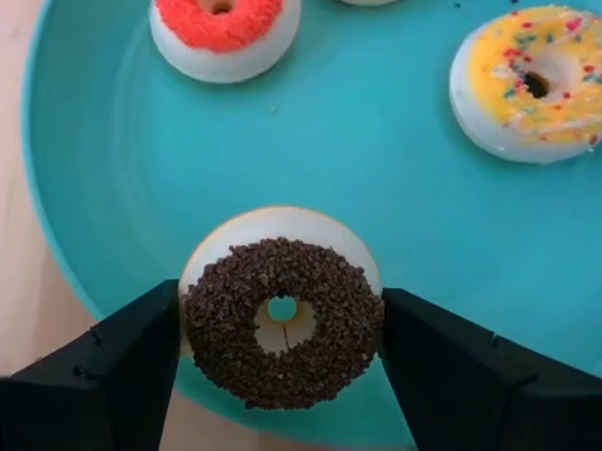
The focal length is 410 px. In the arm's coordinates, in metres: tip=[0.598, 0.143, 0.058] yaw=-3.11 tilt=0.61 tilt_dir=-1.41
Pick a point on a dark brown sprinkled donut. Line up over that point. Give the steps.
Dark brown sprinkled donut: at (282, 322)
Spot straight below the gripper: (283, 299)
Gap right in the picture ≈ 0.000 m
Gap up in the picture ≈ -0.006 m
Picture right, in the arm's axes = (cos(yaw), sin(yaw)) = (cos(-3.11), sin(-3.11)) = (-1.000, -0.032)
Picture up, in the arm's axes = (-sin(yaw), cos(yaw)) = (0.032, -1.000)
Move = gap right · picture right + gap up · picture up = 0.000 · (-1.000, -0.032) + (-0.006) · (0.032, -1.000) = (0.000, 0.006) m
New position = tip + move = (0.598, 0.143) + (0.000, 0.006) = (0.598, 0.149) m
Length of the move = √(0.000² + 0.006²) = 0.006 m
Lined up before the move (within 0.02 m)? 0.006 < 0.02, so yes
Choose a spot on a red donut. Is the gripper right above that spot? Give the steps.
Red donut: at (216, 30)
Spot straight below the gripper: (283, 299)
Gap right in the picture ≈ -0.017 m
Gap up in the picture ≈ 0.080 m
Picture right, in the arm's axes = (cos(yaw), sin(yaw)) = (cos(-3.11), sin(-3.11)) = (-1.000, -0.032)
Picture up, in the arm's axes = (-sin(yaw), cos(yaw)) = (0.032, -1.000)
Move = gap right · picture right + gap up · picture up = -0.017 · (-1.000, -0.032) + 0.080 · (0.032, -1.000) = (0.020, -0.079) m
New position = tip + move = (0.598, 0.143) + (0.020, -0.079) = (0.618, 0.064) m
Length of the move = √(0.020² + (-0.079)²) = 0.081 m
Lined up (within 0.02 m)? 0.081 ≥ 0.02, so no
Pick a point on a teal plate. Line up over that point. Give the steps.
Teal plate: at (103, 163)
Spot straight below the gripper: (283, 299)
Gap right in the picture ≈ -0.059 m
Gap up in the picture ≈ 0.046 m
Picture right, in the arm's axes = (cos(yaw), sin(yaw)) = (cos(-3.11), sin(-3.11)) = (-1.000, -0.032)
Picture up, in the arm's axes = (-sin(yaw), cos(yaw)) = (0.032, -1.000)
Move = gap right · picture right + gap up · picture up = -0.059 · (-1.000, -0.032) + 0.046 · (0.032, -1.000) = (0.060, -0.044) m
New position = tip + move = (0.598, 0.143) + (0.060, -0.044) = (0.658, 0.099) m
Length of the move = √(0.060² + (-0.044)²) = 0.074 m
Lined up before the move (within 0.02 m)? 0.074 ≥ 0.02, so no
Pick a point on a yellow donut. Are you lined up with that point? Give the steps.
Yellow donut: at (543, 82)
Spot straight below the gripper: (283, 299)
Gap right in the picture ≈ 0.083 m
Gap up in the picture ≈ 0.066 m
Picture right, in the arm's axes = (cos(yaw), sin(yaw)) = (cos(-3.11), sin(-3.11)) = (-1.000, -0.032)
Picture up, in the arm's axes = (-sin(yaw), cos(yaw)) = (0.032, -1.000)
Move = gap right · picture right + gap up · picture up = 0.083 · (-1.000, -0.032) + 0.066 · (0.032, -1.000) = (-0.081, -0.069) m
New position = tip + move = (0.598, 0.143) + (-0.081, -0.069) = (0.517, 0.074) m
Length of the move = √((-0.081)² + (-0.069)²) = 0.106 m
Lined up (within 0.02 m)? 0.106 ≥ 0.02, so no
